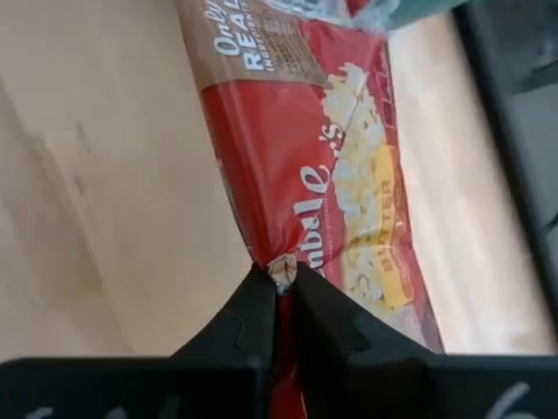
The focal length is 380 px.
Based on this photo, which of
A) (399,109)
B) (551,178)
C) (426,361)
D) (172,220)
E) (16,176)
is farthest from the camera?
(551,178)

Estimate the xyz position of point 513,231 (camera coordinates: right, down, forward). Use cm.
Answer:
(24.2, 2.2, 40.7)

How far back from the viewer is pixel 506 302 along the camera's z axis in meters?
0.375

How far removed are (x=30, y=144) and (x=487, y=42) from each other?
0.405 m

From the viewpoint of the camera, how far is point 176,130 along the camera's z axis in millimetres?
190

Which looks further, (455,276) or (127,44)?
(455,276)

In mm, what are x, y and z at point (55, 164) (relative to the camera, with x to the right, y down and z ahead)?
(-96, -19, 153)

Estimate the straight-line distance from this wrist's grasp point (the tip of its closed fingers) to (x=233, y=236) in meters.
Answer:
0.095

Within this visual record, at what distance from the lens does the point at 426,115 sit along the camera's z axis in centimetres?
33.3

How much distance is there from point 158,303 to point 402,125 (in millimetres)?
238

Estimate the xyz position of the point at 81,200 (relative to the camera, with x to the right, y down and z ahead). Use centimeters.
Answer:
(-8.6, -0.4, 15.7)

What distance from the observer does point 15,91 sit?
0.486ft

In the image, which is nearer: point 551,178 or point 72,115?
point 72,115

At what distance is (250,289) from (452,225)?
297mm

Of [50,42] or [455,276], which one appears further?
[455,276]

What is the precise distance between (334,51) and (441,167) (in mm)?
238

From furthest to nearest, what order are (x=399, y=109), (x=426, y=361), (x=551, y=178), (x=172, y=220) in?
(x=551, y=178) > (x=399, y=109) > (x=172, y=220) > (x=426, y=361)

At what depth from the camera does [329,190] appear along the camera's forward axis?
11.7 centimetres

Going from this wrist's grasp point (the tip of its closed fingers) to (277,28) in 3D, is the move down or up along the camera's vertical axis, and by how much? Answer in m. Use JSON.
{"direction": "up", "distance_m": 0.075}

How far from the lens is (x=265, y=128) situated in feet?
0.337

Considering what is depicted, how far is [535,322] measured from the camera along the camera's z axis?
407 mm

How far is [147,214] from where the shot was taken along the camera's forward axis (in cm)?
17.3

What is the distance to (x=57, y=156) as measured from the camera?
0.505ft

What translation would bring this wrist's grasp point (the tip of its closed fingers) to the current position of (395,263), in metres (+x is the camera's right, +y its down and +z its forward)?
(0.040, 0.001, 0.031)

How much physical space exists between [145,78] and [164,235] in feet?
0.261

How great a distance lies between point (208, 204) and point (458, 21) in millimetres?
337

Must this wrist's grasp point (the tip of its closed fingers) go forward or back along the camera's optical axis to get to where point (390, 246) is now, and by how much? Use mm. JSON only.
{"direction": "forward", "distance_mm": 31}
